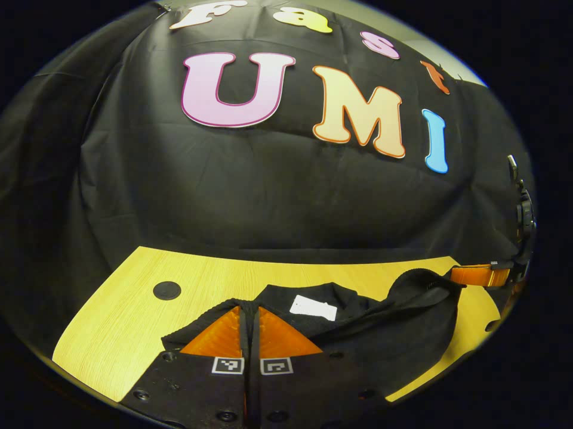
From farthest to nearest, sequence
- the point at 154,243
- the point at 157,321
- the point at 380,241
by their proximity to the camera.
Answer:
the point at 380,241, the point at 154,243, the point at 157,321

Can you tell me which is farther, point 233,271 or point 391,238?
point 391,238

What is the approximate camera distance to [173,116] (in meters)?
0.363

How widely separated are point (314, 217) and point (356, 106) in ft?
1.246

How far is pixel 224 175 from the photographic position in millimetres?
430

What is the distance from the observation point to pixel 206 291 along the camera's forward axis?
10.41 inches

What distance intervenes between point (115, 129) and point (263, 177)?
20.01 inches

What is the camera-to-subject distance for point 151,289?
22.4cm

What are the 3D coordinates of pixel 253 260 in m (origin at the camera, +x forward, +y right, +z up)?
(0.512, -0.089, -0.147)

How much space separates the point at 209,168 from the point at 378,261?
629 mm

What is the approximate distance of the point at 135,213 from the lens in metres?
0.432

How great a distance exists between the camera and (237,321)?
0.099 meters

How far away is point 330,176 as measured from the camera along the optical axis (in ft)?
1.553

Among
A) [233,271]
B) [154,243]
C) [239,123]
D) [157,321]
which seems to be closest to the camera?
[157,321]

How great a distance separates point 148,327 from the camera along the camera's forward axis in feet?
0.514

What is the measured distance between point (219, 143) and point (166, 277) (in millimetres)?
358

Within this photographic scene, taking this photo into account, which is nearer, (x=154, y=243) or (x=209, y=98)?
(x=209, y=98)

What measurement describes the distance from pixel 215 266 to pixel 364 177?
44.7 centimetres

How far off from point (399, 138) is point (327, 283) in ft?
1.693

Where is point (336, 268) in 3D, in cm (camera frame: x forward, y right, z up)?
(42.3, 12.2, -14.3)

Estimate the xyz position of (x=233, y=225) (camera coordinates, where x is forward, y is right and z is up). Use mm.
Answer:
(472, -135, -33)

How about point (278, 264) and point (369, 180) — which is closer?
point (278, 264)

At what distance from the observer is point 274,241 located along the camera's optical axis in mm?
508
